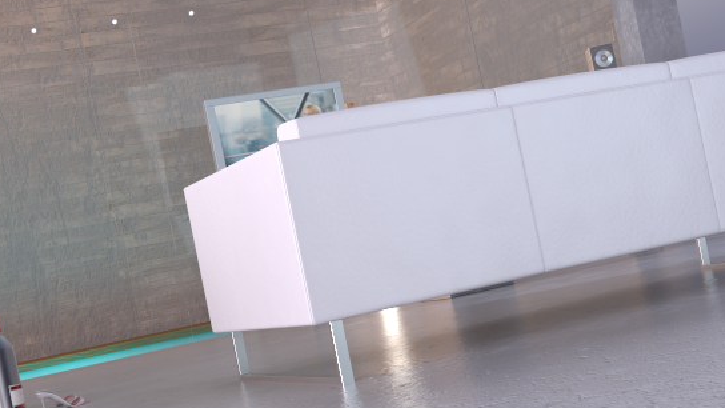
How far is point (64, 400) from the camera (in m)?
4.70
